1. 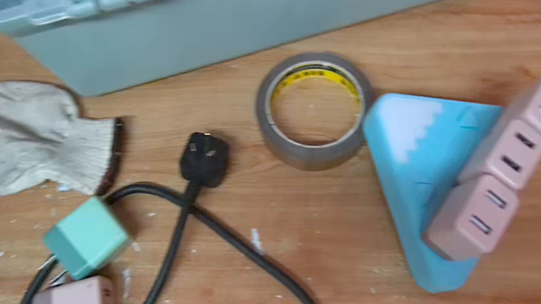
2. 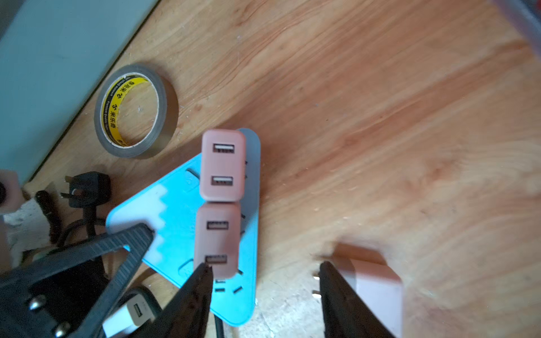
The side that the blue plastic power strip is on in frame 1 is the right.
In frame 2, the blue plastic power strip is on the left.
